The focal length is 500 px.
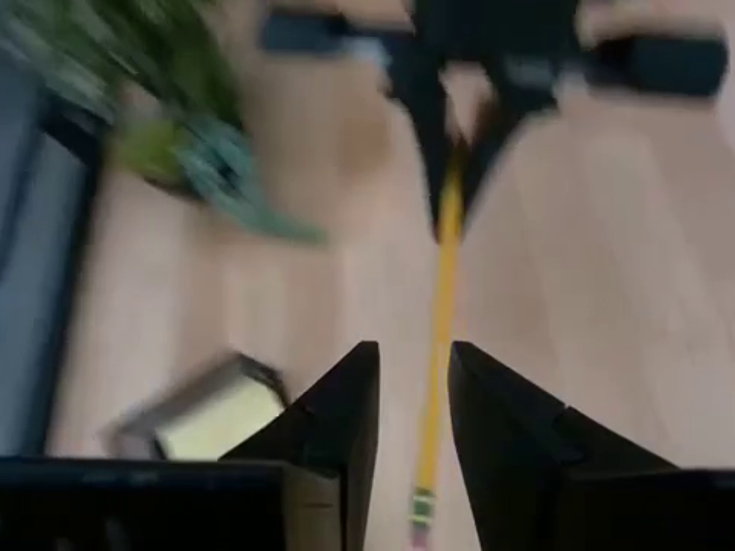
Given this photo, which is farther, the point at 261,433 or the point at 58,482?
the point at 261,433

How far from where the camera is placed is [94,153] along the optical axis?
504 mm

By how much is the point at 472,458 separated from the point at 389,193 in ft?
1.061

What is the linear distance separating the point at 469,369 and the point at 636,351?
0.839 ft

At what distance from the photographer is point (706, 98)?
7.48 inches

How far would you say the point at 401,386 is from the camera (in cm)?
32.8

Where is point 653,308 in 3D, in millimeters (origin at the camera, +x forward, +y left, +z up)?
(306, -177, -21)

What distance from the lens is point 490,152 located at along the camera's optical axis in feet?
0.710

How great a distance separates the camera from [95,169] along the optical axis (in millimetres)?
500

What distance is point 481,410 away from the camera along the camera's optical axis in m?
0.082

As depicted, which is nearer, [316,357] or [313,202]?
[316,357]

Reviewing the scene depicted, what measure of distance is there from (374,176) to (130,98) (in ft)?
0.655

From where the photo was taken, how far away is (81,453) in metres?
0.367

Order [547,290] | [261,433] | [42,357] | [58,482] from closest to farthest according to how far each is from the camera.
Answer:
[58,482] < [261,433] < [547,290] < [42,357]

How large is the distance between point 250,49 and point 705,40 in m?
0.442

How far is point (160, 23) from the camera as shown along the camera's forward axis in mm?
345

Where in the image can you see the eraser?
[420,536]

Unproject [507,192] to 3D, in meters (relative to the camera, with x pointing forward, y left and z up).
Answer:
(0.367, -0.104, 0.062)
